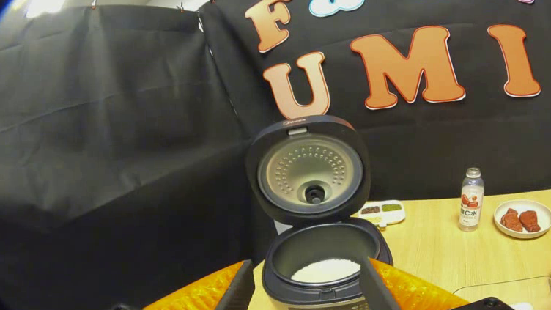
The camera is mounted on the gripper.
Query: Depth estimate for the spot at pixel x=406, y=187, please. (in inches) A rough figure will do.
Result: 29 in
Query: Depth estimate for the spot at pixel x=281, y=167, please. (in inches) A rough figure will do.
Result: 17 in
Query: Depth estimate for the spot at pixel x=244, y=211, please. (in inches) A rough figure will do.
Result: 44 in
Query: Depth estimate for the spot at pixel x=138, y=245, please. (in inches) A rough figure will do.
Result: 26 in
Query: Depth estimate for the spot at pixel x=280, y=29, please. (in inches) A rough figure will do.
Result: 35 in
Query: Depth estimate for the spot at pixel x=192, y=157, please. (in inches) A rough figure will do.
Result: 36 in
